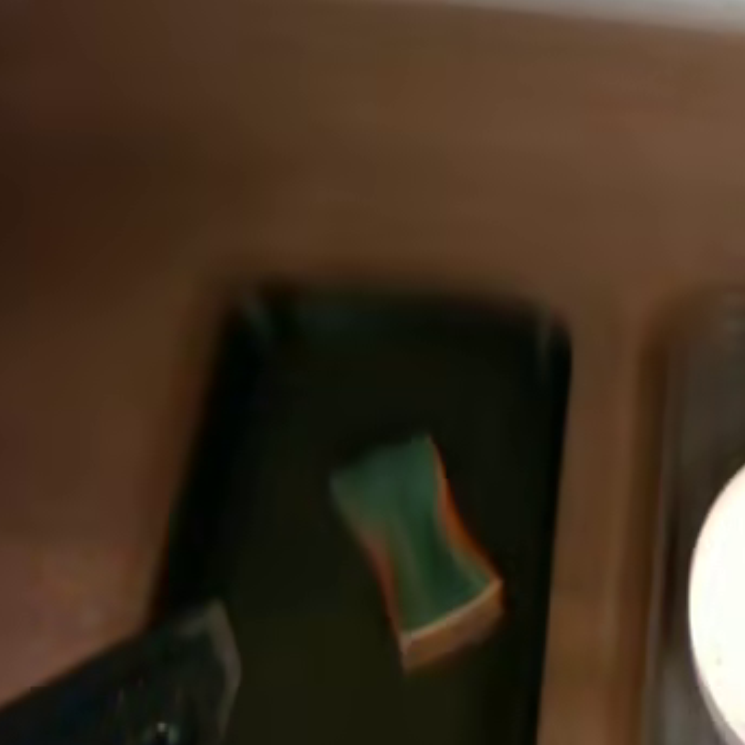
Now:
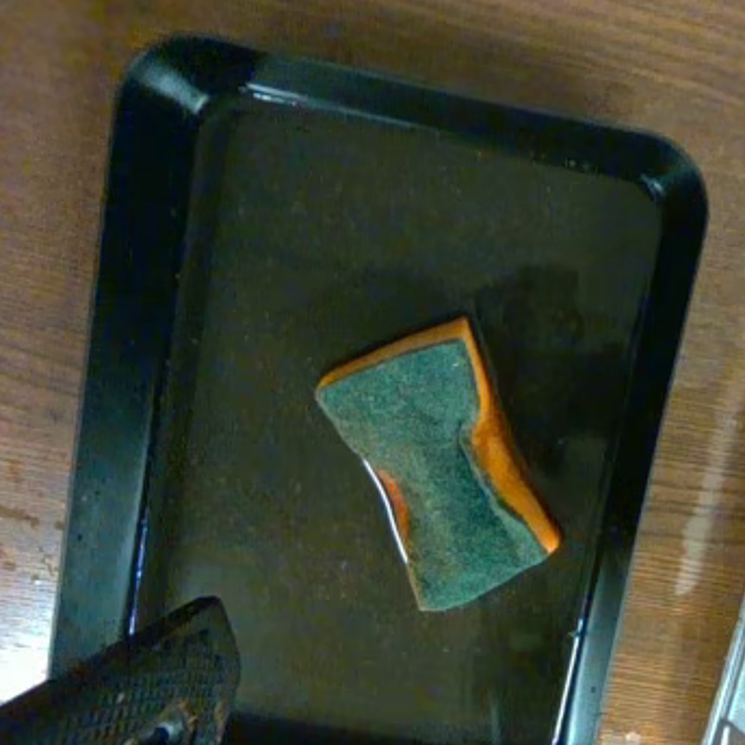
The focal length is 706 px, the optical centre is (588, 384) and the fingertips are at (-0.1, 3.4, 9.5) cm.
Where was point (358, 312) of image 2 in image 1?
[358, 439]
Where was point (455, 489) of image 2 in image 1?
[425, 546]
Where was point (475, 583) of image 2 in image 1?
[442, 610]
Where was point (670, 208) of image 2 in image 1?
[551, 352]
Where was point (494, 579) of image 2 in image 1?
[456, 606]
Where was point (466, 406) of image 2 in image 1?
[430, 483]
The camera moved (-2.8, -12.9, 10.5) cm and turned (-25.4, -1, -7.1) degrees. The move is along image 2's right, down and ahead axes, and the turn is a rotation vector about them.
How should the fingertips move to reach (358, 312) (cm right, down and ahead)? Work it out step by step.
Match in image 1: (358, 439)
Lens distortion: small
Without the rotation = (358, 439) rotated by (25.4, 1, 7.1) degrees = (370, 84)
Disparity in y = 84 − 312 = -228 px
Pixels from centre = 84 − 384 = -300 px
Depth = (focal length × move down − pixels from centre × move ahead) / disparity = (706 × (-12.9) − (-300) × 10.5) / (-228) = (-9107.4 − (-3150)) / (-228) = -5957.4 / (-228) = 26.1 cm
Right of the camera = (x − centre x) × depth / focal length = (358 − 588) × 26.1 / 706 = -8.5 cm
Down from the camera = (y − centre y) × depth / focal length = (312 − 384) × 26.1 / 706 = -2.7 cm
Offset = (right, down, depth) − fingertips = (-8.5, -2.7, 26.1) − (-0.1, 3.4, 9.5) = (-8.4, -6.1, 16.6) cm
Between the fingers? no
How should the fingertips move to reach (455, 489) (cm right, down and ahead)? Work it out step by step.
Match in image 1: (425, 546)
Lens distortion: small
Without the rotation = (425, 546) rotated by (25.4, 1, 7.1) degrees = (438, 208)
Disparity in y = 208 − 489 = -281 px
Pixels from centre = 208 − 384 = -176 px
Depth = (focal length × move down − pixels from centre × move ahead) / disparity = (706 × (-12.9) − (-176) × 10.5) / (-281) = (-9107.4 − (-1848)) / (-281) = -7259.4 / (-281) = 25.8 cm
Right of the camera = (x − centre x) × depth / focal length = (455 − 588) × 25.8 / 706 = -4.9 cm
Down from the camera = (y − centre y) × depth / focal length = (489 − 384) × 25.8 / 706 = 3.8 cm
Offset = (right, down, depth) − fingertips = (-4.9, 3.8, 25.8) − (-0.1, 3.4, 9.5) = (-4.8, 0.4, 16.3) cm
Between the fingers? no
